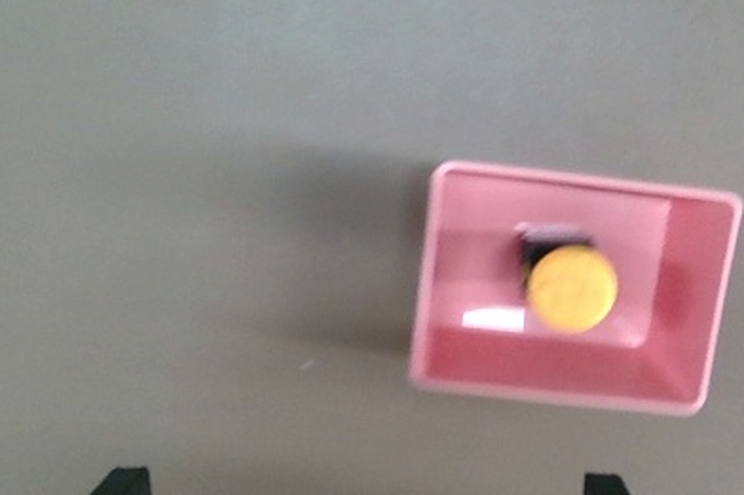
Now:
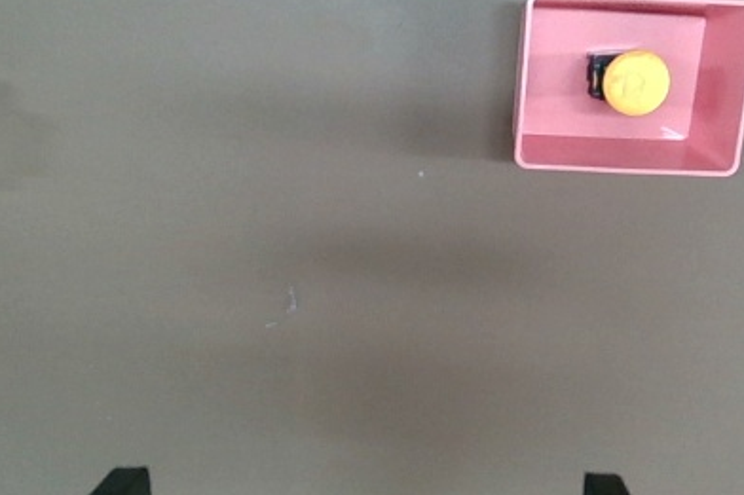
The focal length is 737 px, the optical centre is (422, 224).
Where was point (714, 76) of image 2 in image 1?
[679, 276]
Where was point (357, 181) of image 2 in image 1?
[224, 367]
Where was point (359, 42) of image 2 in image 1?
[236, 198]
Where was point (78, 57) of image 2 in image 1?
out of view
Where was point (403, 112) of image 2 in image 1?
[286, 287]
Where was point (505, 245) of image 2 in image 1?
[408, 461]
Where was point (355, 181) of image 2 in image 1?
[221, 367]
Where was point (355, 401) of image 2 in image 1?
out of view
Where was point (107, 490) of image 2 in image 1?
on the gripper
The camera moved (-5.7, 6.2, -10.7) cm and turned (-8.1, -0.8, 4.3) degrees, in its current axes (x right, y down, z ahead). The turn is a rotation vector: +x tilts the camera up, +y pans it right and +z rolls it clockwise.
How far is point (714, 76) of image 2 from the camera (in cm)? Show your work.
Same point in image 1: (679, 276)
Lens distortion: small
Without the rotation = (679, 276) rotated by (8.1, 0.8, -4.3) degrees = (690, 152)
Disparity in y = 152 - 76 = 76 px
Pixels from centre = 152 - 224 = -72 px
Depth = (focal length * move down - pixels from centre * move ahead) / disparity = (737 * 6.2 - (-72) * (-10.7)) / 76 = (4569.4 - 770.4) / 76 = 3799 / 76 = 50.0 cm
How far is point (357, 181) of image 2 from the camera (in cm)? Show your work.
Same point in image 1: (224, 367)
Lens distortion: small
Without the rotation = (224, 367) rotated by (8.1, 0.8, -4.3) degrees = (246, 275)
Disparity in x = 246 - 357 = -111 px
Pixels from centre = 246 - 422 = -176 px
Depth = (focal length * move right - pixels from centre * move ahead) / disparity = (737 * (-5.7) - (-176) * (-10.7)) / (-111) = (-4200.9 - 1883.2) / (-111) = -6084.1 / (-111) = 54.8 cm
